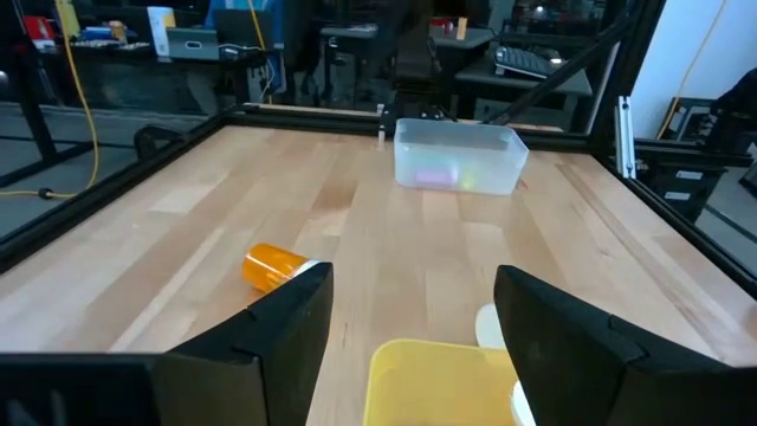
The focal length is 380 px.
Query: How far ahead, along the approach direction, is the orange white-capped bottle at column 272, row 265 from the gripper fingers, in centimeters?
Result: The orange white-capped bottle at column 272, row 265 is 19.8 cm ahead.
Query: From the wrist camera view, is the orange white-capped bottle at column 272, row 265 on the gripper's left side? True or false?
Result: true
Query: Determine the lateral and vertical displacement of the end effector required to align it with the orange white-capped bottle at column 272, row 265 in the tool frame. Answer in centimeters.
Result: Shift 10.5 cm left and 9.6 cm down.
